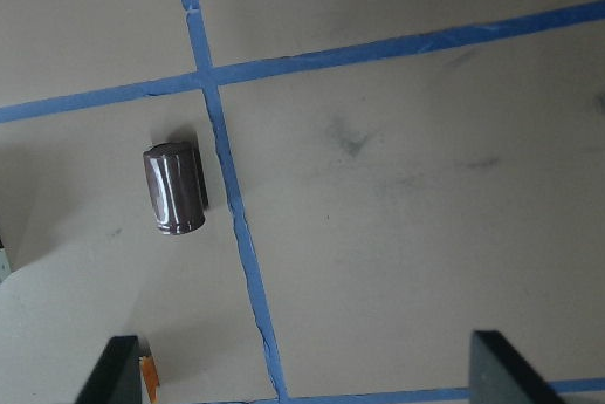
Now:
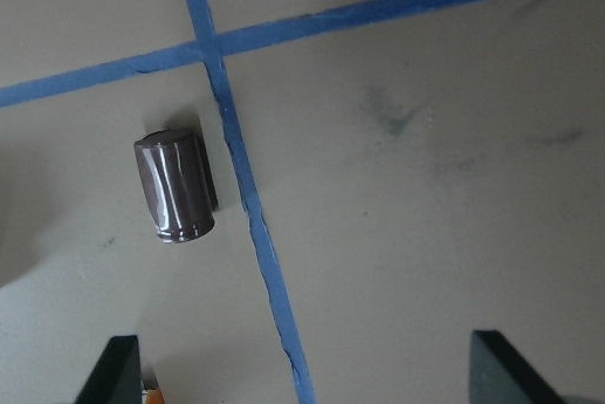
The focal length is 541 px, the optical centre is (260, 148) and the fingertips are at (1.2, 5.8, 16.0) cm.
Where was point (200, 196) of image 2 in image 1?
[194, 198]
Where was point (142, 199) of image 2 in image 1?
[146, 198]
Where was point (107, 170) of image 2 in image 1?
[118, 173]
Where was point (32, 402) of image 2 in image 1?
[41, 367]
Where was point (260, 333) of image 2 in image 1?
[238, 312]
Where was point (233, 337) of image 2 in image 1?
[216, 315]
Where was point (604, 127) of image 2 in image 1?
[515, 156]
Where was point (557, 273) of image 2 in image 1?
[478, 271]
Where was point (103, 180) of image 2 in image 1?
[114, 181]
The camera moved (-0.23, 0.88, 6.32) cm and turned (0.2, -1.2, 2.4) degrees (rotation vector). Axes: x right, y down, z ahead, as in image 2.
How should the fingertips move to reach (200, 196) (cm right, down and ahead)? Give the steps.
In image 1: (194, 198)
Lens distortion: small
Without the rotation = (194, 198) rotated by (-0.2, 1.2, -2.4) degrees = (208, 202)
Disparity in x = 208 - 200 = 8 px, too small to triangulate
Depth ≈ 26.2 cm
Right of the camera = (x - centre x) × depth / focal length = (200 - 260) × 26.2 / 541 = -2.9 cm
Down from the camera = (y - centre y) × depth / focal length = (196 - 148) × 26.2 / 541 = 2.3 cm
From the fingertips = (right, down, depth) - fingertips = (-2.9, 2.3, 26.2) - (1.2, 5.8, 16.0) = (-4.1, -3.5, 10.2) cm
Between the fingers? no
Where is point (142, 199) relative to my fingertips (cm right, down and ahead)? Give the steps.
In image 1: (146, 198)
Lens distortion: small
Without the rotation = (146, 198) rotated by (-0.2, 1.2, -2.4) degrees = (160, 204)
Disparity in x = 160 - 142 = 18 px
Pixels from centre = 160 - 260 = -100 px
Depth = (focal length × move right - pixels from centre × move ahead) / disparity = (541 × (-0.23) - (-100) × 6.32) / 18 = (-124.43 - (-632)) / 18 = 507.57 / 18 = 28.2 cm
Right of the camera = (x - centre x) × depth / focal length = (142 - 260) × 28.2 / 541 = -6.2 cm
Down from the camera = (y - centre y) × depth / focal length = (199 - 148) × 28.2 / 541 = 2.7 cm
From the fingertips = (right, down, depth) - fingertips = (-6.2, 2.7, 28.2) - (1.2, 5.8, 16.0) = (-7.4, -3.1, 12.2) cm
Between the fingers? no
